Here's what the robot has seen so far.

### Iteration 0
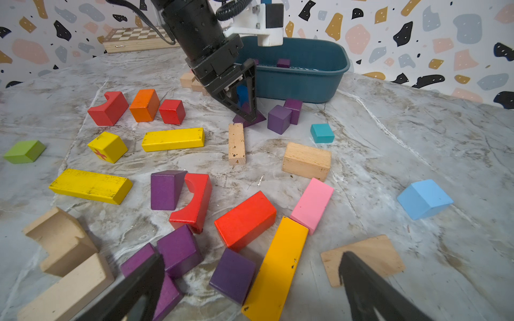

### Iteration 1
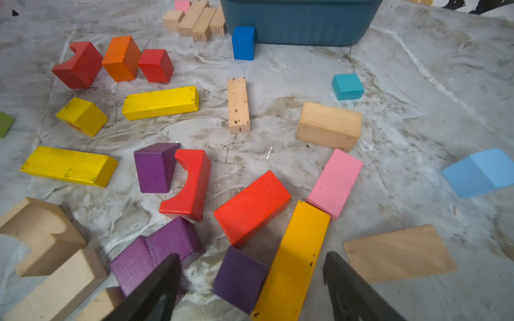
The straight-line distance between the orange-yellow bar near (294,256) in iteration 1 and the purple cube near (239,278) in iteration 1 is 0.046 meters.
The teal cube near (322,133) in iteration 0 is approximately 0.033 meters in width.
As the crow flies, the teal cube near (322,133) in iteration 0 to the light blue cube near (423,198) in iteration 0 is 0.142 meters.
